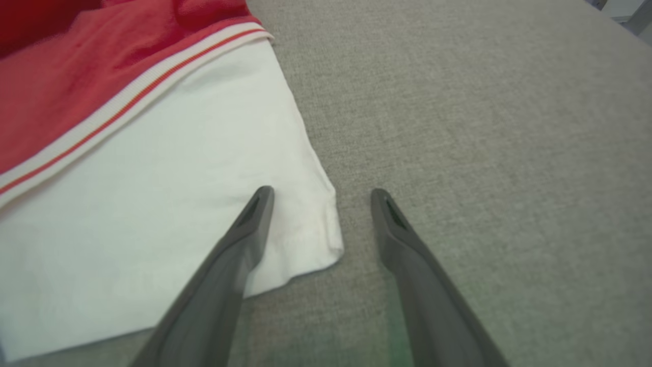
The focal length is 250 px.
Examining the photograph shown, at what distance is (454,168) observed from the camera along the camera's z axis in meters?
0.10

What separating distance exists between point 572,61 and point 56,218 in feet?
0.83

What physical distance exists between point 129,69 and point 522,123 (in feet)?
0.61

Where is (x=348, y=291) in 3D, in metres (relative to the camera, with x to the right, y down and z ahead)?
(0.008, 0.039, 0.087)

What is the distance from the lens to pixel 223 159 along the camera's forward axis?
0.10 metres

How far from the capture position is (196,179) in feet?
0.32

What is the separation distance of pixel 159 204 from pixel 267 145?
0.05 meters

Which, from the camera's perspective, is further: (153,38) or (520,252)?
(153,38)

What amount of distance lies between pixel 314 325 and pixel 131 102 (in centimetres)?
12.3

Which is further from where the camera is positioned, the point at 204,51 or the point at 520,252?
the point at 204,51

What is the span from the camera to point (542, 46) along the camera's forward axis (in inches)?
5.23

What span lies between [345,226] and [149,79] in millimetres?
113

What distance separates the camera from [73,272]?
8.5cm

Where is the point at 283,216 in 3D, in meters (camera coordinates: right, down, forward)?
(-0.015, 0.014, 0.093)

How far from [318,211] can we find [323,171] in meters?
0.02

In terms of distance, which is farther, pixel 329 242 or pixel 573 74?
pixel 573 74

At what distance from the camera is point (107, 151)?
10.2 cm

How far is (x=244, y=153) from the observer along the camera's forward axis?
0.335 feet

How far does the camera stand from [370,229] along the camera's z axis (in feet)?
0.31

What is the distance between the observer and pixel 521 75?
0.12 meters

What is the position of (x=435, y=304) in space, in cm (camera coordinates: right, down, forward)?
(2.8, 3.1, 6.1)
